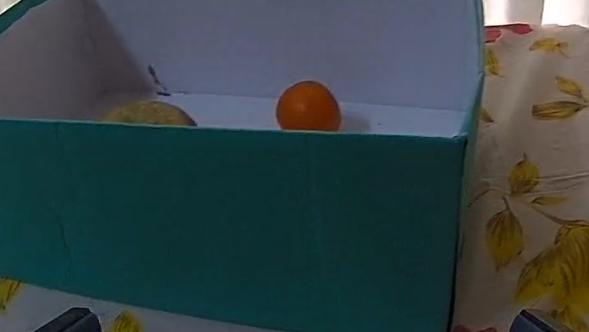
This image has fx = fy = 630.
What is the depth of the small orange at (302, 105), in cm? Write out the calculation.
True size ≈ 3.8 cm
Edges: (276, 105), (338, 105)
Size in the image = 338 - 276 = 62 px
Distance = focal length × true size / size in the image = 630 × 3.8 / 62 = 38.6 cm
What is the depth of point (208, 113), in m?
0.444
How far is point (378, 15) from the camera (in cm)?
39.0
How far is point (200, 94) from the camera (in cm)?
46.5
